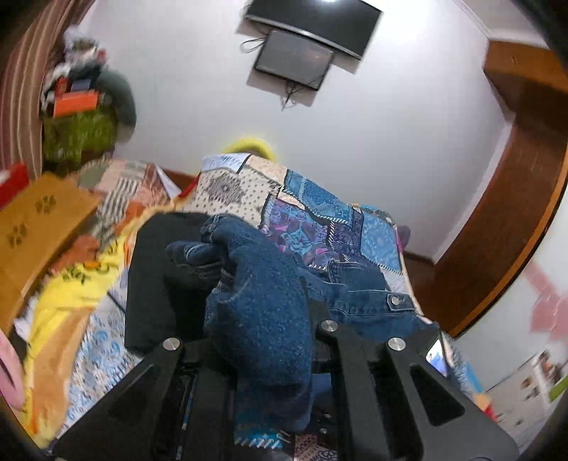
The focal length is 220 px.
pixel x=400, y=254 distance to camera (meters) = 0.75
pixel x=168, y=155 range from camera (meters) = 1.25
pixel x=334, y=173 observed depth (meters) = 1.44
farther of pixel x=179, y=288 and pixel x=315, y=120 = pixel x=315, y=120
pixel x=203, y=81 camera depth (meters) = 1.01
est. distance pixel x=414, y=180 to pixel x=400, y=254 (meters) = 1.05
range to pixel x=414, y=180 (meters) = 1.48
